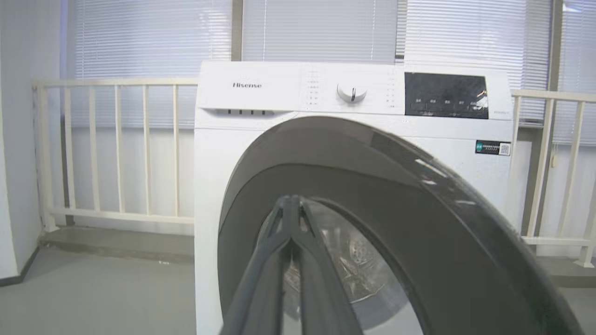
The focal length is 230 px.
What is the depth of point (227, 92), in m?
0.411
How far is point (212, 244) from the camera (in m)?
0.429
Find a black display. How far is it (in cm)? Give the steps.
Location: (445, 95)
Opposite edges: (405, 93), (487, 97)
Apparent span = sqrt((487 - 405)**2 + (97 - 93)**2) = 82 px
True span ~ 14.2 cm
Depth = focal length * true span / apparent span = 230 * 14.2 / 82 = 39.8 cm
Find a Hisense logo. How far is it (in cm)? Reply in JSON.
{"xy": [247, 85], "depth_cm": 41.0}
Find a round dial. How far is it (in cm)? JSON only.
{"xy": [352, 92], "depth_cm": 38.8}
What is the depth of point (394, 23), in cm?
97.1
